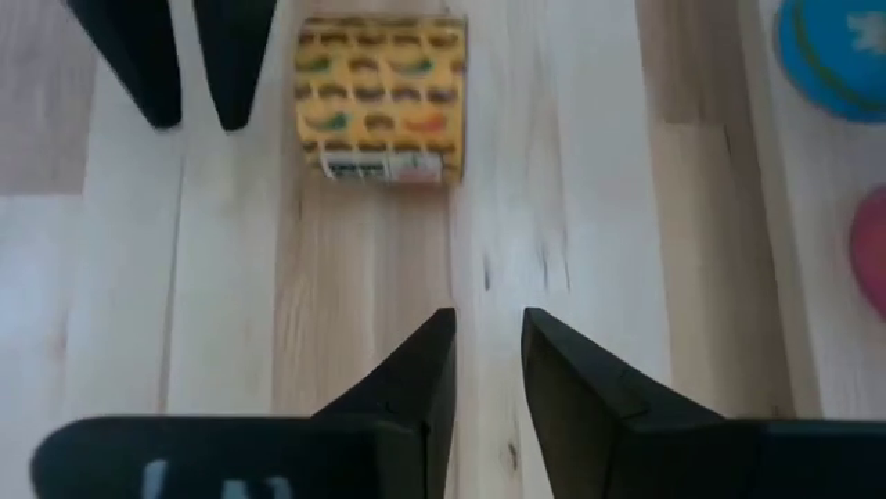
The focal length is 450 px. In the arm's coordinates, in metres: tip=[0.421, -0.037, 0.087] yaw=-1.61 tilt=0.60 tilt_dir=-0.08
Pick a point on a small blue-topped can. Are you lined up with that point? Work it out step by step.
Small blue-topped can: pixel (832, 29)
Spot straight below the gripper: (467, 345)
Offset right in the picture ≈ 0.121 m
Offset up in the picture ≈ 0.103 m
Picture right, in the arm's axes = (cos(yaw), sin(yaw)) = (cos(-1.61), sin(-1.61)) = (-0.039, -0.999)
Picture up, in the arm's axes = (-sin(yaw), cos(yaw)) = (0.999, -0.039)
Move = offset right · picture right + offset up · picture up = 0.121 · (-0.039, -0.999) + 0.103 · (0.999, -0.039) = (0.098, -0.125) m
Goal = tip + move = (0.421, -0.037) + (0.098, -0.125) = (0.519, -0.162) m
Length of the move = √(0.098² + (-0.125)²) = 0.159 m
Lined up (within 0.02 m)? 0.159 ≥ 0.02, so no
